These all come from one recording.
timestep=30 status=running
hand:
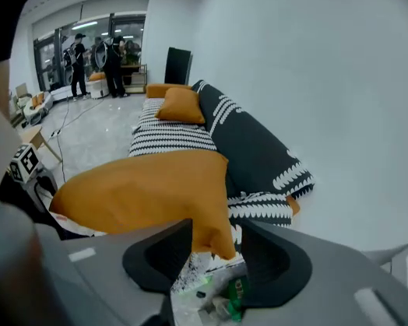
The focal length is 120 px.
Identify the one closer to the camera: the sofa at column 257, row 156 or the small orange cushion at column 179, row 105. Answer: The sofa.
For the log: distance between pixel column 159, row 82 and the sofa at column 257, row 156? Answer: 3.493 m.
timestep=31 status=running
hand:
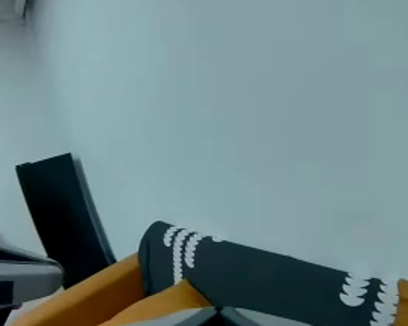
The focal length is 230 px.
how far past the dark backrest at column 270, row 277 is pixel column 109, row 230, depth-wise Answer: 1.002 m.
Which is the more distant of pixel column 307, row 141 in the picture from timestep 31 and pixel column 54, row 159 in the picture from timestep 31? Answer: Pixel column 54, row 159 in the picture from timestep 31.
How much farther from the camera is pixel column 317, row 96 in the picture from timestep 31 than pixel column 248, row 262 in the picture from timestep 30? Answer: 0.330 m.
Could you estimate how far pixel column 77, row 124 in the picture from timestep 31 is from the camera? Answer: 1.407 m.
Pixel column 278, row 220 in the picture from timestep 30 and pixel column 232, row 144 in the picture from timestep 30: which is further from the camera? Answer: Pixel column 232, row 144 in the picture from timestep 30.
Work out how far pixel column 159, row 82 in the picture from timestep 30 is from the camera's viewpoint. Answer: 2.810 m.
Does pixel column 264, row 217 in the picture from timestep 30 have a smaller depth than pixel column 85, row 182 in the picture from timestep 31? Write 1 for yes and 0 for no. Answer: 1
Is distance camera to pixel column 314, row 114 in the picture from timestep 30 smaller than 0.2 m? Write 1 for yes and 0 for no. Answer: 0
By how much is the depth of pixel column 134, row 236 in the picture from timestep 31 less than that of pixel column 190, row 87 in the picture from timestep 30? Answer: 0.280 m.
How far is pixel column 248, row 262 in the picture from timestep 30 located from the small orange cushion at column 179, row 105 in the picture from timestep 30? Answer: 1.021 m.
